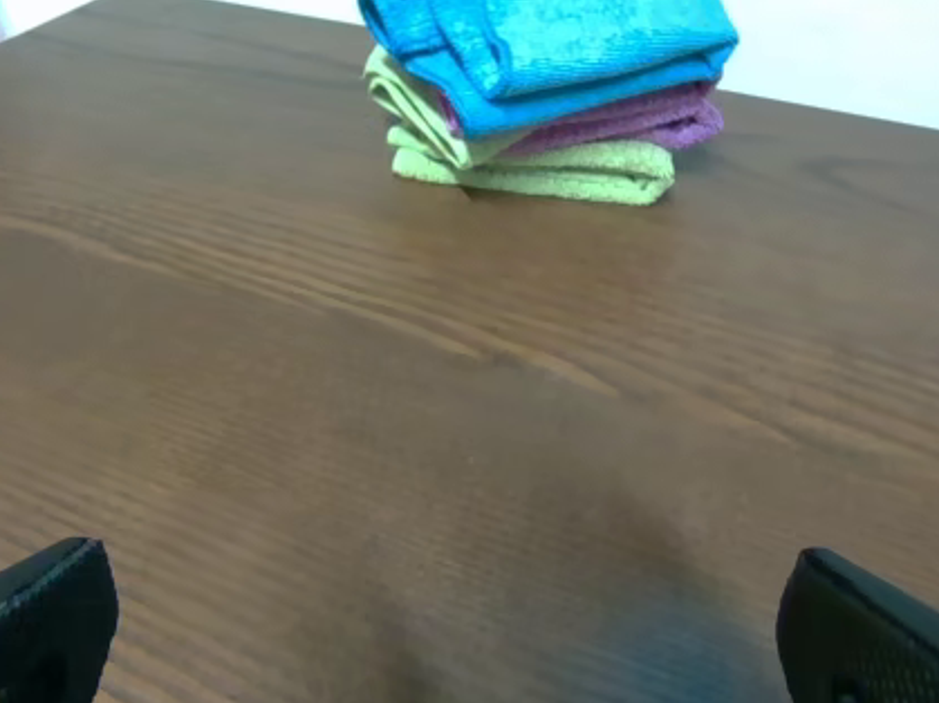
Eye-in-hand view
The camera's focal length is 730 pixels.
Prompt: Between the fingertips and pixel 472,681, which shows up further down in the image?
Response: In the image, pixel 472,681 appears further down.

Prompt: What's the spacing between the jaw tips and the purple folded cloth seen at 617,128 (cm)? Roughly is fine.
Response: 35 centimetres from the fingertips.

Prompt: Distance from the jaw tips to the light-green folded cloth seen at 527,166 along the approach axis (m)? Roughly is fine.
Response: Around 0.34 metres to go.

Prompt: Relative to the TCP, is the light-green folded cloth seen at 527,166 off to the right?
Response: yes

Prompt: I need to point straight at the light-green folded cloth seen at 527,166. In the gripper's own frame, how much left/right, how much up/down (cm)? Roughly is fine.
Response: Move 5 centimetres to the right and 3 centimetres down.

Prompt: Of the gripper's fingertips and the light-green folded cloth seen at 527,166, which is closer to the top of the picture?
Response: The light-green folded cloth seen at 527,166 is closer to the top edge than the gripper's fingertips.

